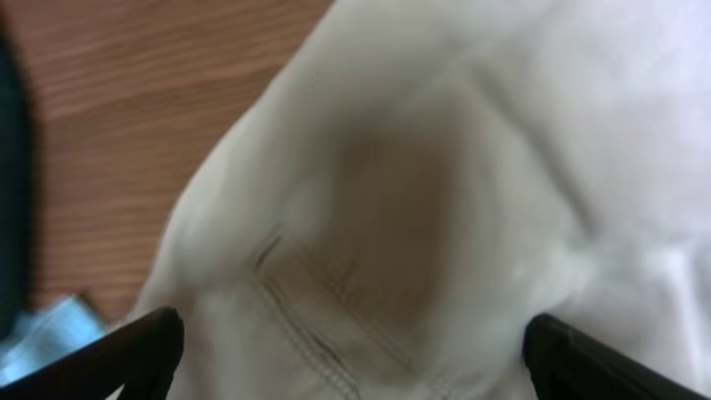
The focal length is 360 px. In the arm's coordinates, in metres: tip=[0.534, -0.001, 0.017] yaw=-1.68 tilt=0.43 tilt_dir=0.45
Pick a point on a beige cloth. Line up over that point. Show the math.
Beige cloth: at (450, 188)
Spot straight below the gripper: (368, 303)
Error right in the picture ≈ 0.024 m
Error up in the picture ≈ 0.037 m
Picture right, in the arm's axes = (cos(yaw), sin(yaw)) = (cos(-1.68), sin(-1.68)) = (-0.109, -0.994)
Picture up, in the arm's axes = (-sin(yaw), cos(yaw)) = (0.994, -0.109)
Move = error right · picture right + error up · picture up = 0.024 · (-0.109, -0.994) + 0.037 · (0.994, -0.109) = (0.034, -0.028) m
New position = tip + move = (0.534, -0.001) + (0.034, -0.028) = (0.568, -0.029) m
Length of the move = √(0.034² + (-0.028)²) = 0.044 m
Lined up to begin with (within 0.02 m)? 0.044 ≥ 0.02, so no
